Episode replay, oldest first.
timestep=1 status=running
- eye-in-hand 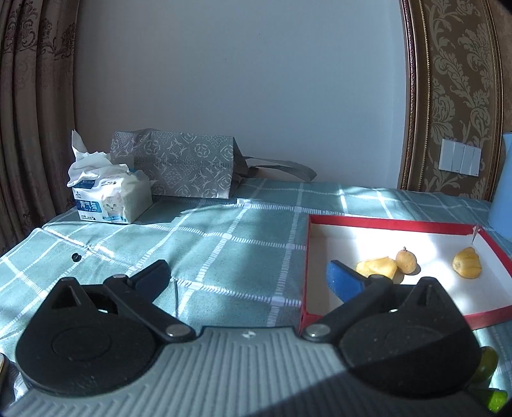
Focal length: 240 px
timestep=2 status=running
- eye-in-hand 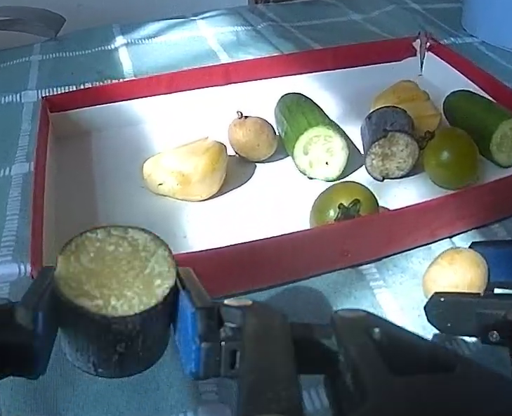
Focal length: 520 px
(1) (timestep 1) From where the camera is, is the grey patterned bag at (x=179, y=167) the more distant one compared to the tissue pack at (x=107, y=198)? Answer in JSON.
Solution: {"estimate": true}
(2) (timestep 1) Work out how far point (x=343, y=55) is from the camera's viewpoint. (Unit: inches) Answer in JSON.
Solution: {"estimate_in": 21.2}
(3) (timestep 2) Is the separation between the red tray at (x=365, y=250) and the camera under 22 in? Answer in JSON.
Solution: {"estimate": true}
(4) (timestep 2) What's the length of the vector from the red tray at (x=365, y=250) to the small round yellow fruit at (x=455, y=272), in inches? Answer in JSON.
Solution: {"estimate_in": 2.0}
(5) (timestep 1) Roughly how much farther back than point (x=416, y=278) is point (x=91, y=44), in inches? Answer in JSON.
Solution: {"estimate_in": 17.9}
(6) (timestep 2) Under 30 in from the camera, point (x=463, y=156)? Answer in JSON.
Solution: {"estimate": true}
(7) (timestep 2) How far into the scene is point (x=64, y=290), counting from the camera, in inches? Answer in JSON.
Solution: {"estimate_in": 4.9}
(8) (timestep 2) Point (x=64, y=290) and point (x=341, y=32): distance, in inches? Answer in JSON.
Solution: {"estimate_in": 18.8}
